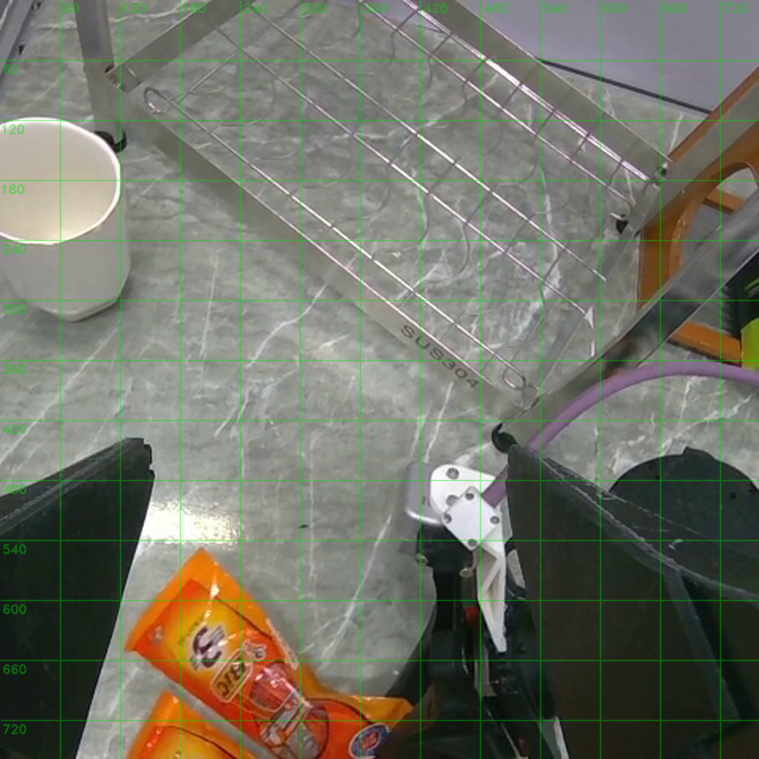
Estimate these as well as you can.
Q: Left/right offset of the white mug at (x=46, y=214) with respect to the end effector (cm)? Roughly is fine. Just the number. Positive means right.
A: -18
